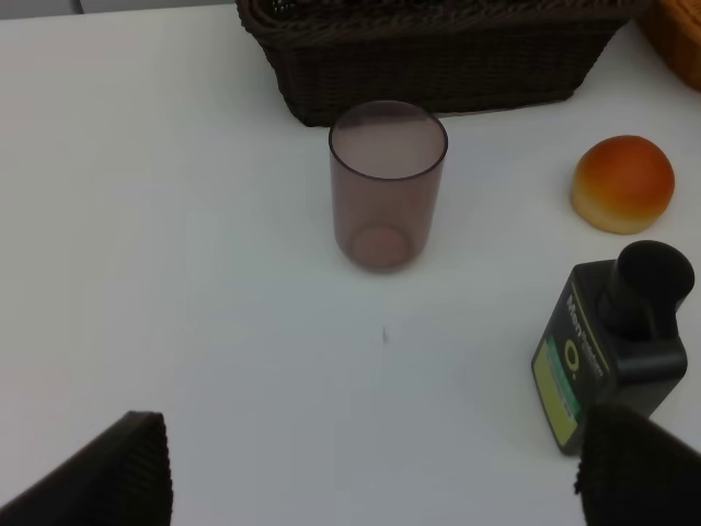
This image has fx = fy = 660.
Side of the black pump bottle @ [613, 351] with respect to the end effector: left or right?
Hmm, right.
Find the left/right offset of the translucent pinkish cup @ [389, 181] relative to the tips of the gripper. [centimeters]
Probably 1.5 cm right.
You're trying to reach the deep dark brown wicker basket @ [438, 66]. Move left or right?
From what I can see, right.
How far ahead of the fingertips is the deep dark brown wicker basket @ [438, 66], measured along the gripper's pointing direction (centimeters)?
39.5 cm.
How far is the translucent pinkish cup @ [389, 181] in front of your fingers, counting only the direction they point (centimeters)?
About 24.0 cm, forward only.
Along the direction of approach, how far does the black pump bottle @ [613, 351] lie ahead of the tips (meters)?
0.142 m from the fingertips.
